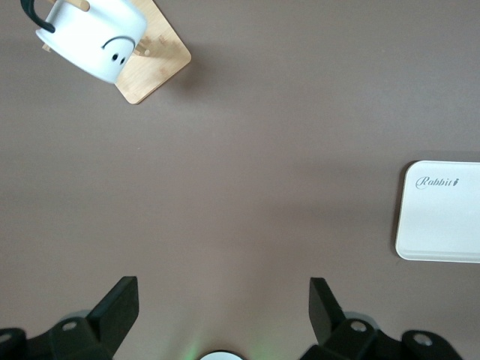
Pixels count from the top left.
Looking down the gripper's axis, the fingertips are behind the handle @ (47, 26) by 13.6 centimetres.
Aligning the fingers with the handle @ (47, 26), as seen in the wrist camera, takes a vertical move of 20.4 centimetres up.
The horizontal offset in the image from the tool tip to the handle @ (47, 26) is 18.1 centimetres to the left.
